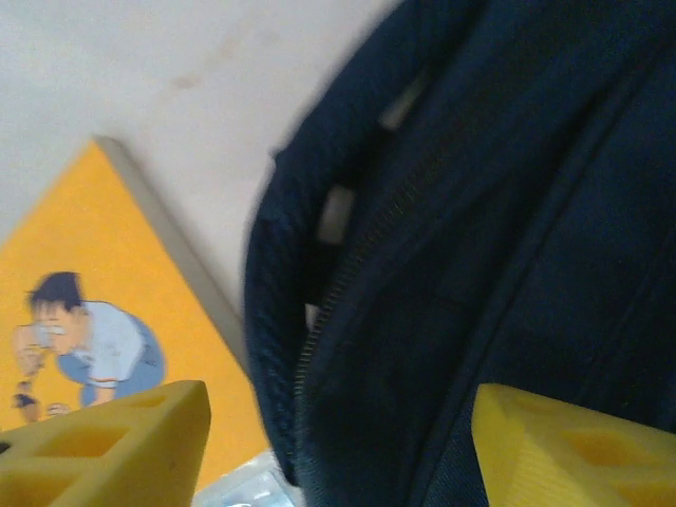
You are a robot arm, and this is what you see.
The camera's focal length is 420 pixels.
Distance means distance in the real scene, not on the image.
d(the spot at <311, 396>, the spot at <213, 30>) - 141 mm
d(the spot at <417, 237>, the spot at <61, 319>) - 176 mm
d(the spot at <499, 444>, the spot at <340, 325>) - 39 mm
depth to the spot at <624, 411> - 107 mm
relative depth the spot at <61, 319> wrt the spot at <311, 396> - 88 mm
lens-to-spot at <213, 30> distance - 160 mm
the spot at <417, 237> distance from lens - 87 mm
